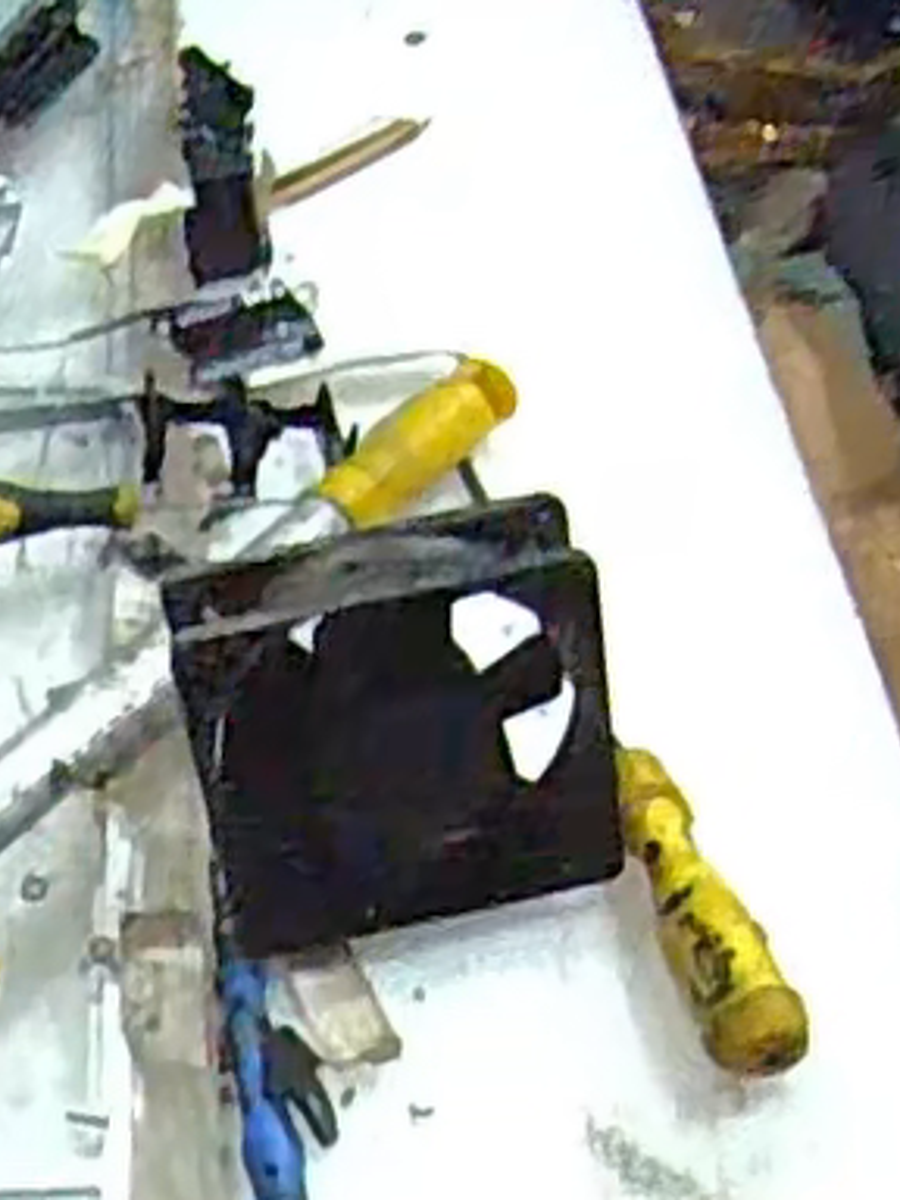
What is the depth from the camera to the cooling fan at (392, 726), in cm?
53.7
